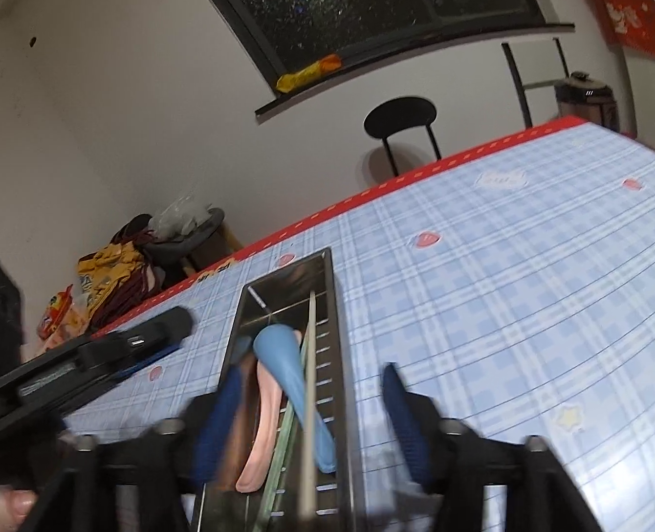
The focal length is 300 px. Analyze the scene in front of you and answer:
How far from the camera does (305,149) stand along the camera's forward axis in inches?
42.66

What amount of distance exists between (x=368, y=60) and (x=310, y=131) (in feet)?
1.161

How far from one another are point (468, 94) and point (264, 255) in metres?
1.078

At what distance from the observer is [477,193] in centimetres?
30.6

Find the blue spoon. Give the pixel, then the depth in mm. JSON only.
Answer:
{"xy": [292, 377], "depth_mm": 203}

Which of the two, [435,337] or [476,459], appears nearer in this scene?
[476,459]

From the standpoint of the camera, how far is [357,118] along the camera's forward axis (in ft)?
3.366

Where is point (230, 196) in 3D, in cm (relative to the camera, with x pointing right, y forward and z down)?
(-38.8, 116.1, -28.7)

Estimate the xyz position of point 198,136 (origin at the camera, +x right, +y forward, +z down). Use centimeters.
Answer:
(-49.3, 102.1, -51.8)

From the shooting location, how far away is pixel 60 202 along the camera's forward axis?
2.644ft

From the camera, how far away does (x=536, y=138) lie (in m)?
0.346

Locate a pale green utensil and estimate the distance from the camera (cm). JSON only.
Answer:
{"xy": [285, 435], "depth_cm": 17.7}

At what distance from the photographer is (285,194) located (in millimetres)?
1175

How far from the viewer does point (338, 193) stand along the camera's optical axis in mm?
1184

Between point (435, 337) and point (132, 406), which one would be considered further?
point (132, 406)

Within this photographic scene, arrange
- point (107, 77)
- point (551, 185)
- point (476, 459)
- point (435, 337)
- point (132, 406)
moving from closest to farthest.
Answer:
point (476, 459) < point (435, 337) < point (551, 185) < point (132, 406) < point (107, 77)

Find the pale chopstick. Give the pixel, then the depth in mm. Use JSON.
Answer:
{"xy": [309, 396], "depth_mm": 187}

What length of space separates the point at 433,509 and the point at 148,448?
0.135 meters

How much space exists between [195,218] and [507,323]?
3.231 feet

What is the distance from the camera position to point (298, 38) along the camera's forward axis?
927 mm
